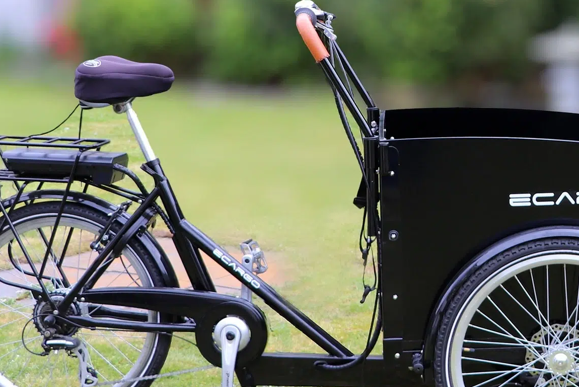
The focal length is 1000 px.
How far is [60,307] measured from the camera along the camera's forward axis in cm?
341

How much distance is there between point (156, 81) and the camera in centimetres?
337

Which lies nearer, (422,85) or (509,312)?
(509,312)

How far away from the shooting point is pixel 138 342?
3.83 m

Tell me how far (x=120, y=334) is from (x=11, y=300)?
0.42 metres

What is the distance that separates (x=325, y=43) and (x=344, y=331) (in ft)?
4.29

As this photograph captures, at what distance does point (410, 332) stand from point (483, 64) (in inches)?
340

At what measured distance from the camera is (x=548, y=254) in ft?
9.74

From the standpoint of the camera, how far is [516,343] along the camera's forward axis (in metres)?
3.16

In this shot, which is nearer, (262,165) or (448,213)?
(448,213)

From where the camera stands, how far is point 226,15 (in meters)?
12.8

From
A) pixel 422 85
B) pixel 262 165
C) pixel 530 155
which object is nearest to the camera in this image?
pixel 530 155

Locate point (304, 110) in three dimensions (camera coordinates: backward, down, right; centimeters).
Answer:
(-1128, -93, 18)

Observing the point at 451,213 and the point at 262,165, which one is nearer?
the point at 451,213

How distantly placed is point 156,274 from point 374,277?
0.93m

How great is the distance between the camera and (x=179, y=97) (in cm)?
1193

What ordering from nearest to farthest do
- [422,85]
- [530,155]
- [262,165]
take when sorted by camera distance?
1. [530,155]
2. [262,165]
3. [422,85]

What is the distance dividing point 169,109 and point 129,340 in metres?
7.10

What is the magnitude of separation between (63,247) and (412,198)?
128 cm

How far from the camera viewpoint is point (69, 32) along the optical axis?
13.7 meters

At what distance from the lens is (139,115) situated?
9877 mm

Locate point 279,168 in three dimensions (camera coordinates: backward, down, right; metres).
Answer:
(-7.95, -0.19, -0.08)

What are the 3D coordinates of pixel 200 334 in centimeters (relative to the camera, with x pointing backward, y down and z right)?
(-331, 46, -29)
